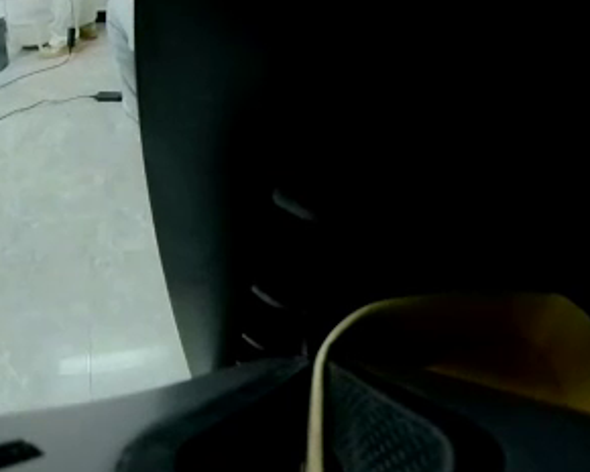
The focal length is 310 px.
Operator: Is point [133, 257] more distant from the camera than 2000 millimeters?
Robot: nope
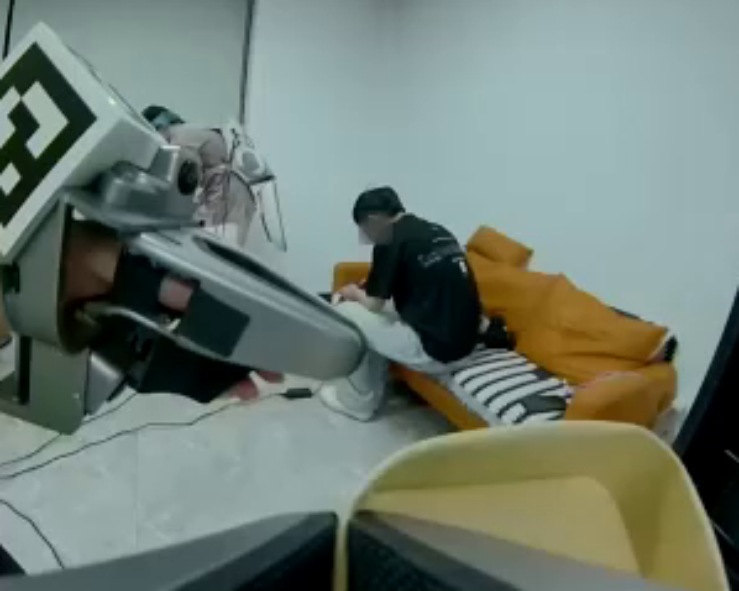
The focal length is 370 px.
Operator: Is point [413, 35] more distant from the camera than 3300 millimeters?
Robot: nope
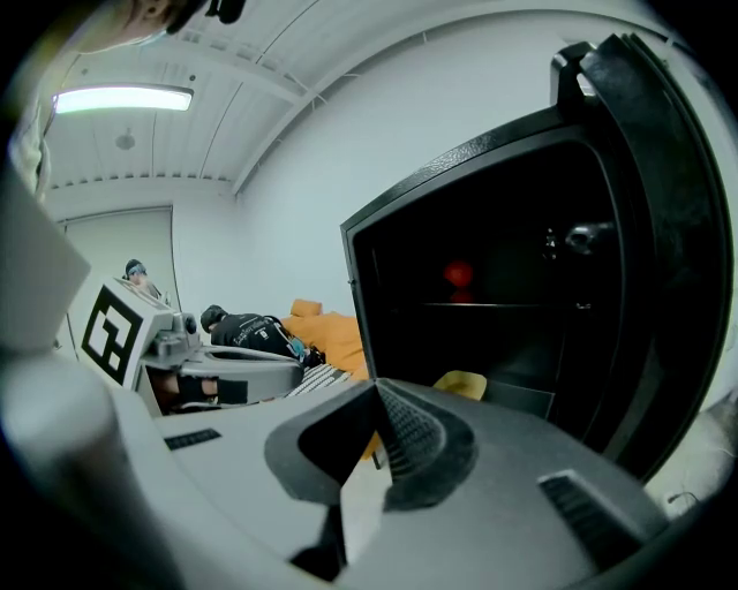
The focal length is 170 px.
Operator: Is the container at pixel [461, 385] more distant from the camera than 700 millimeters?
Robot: nope
